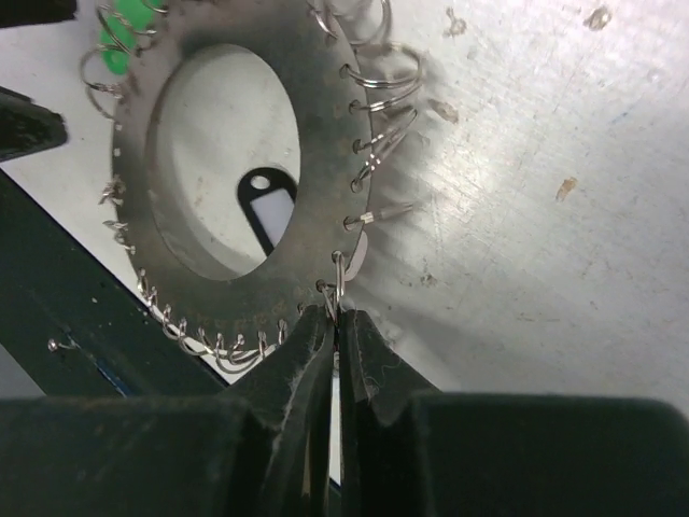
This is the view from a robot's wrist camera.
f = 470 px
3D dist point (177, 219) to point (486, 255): 5.4 inches.
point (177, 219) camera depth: 8.3 inches.
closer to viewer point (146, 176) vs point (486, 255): Point (486, 255).
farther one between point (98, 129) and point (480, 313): Point (98, 129).
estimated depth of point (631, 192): 4.8 inches.
